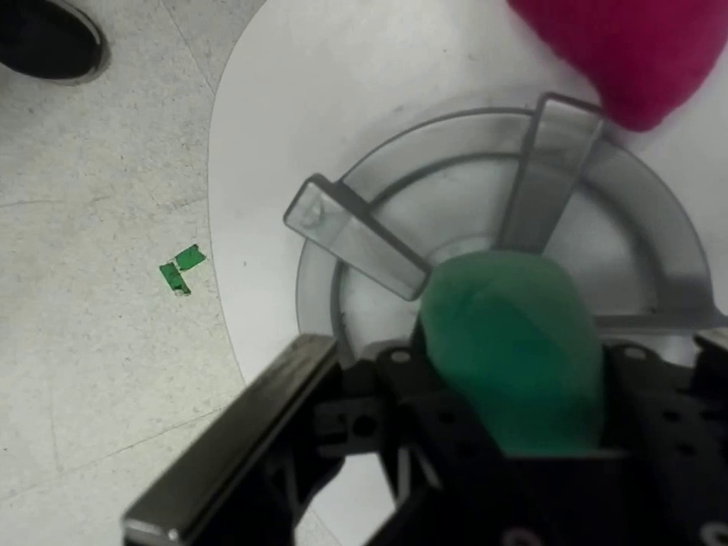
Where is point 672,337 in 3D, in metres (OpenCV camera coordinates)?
(0.085, 0.018, 0.149)

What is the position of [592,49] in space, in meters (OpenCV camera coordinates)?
(0.051, -0.050, 0.121)

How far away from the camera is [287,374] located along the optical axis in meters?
0.12

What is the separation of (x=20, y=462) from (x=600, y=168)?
104.5 cm

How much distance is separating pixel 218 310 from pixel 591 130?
66.1cm

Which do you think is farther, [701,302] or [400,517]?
[701,302]

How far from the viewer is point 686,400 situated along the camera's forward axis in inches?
3.83

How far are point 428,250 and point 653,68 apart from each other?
85 mm

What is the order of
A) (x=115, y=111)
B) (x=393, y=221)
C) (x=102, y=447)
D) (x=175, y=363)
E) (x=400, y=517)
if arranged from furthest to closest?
(x=102, y=447)
(x=175, y=363)
(x=115, y=111)
(x=393, y=221)
(x=400, y=517)

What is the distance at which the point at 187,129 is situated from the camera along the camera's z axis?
2.264 feet

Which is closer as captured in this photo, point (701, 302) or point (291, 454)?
point (291, 454)

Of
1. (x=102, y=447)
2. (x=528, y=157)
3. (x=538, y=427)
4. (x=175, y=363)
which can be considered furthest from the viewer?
(x=102, y=447)

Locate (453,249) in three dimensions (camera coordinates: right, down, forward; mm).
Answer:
(29, -7, 178)

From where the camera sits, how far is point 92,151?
28.90 inches

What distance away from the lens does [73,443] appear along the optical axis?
0.89 meters

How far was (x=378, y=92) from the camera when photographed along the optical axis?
180 millimetres

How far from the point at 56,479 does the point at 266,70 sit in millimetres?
949

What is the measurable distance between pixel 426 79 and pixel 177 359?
2.280 feet

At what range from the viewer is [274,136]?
0.19m

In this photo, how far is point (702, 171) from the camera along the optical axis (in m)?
0.16

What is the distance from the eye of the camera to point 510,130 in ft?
0.53

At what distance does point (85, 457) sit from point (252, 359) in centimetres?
81.4

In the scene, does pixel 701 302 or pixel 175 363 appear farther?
pixel 175 363
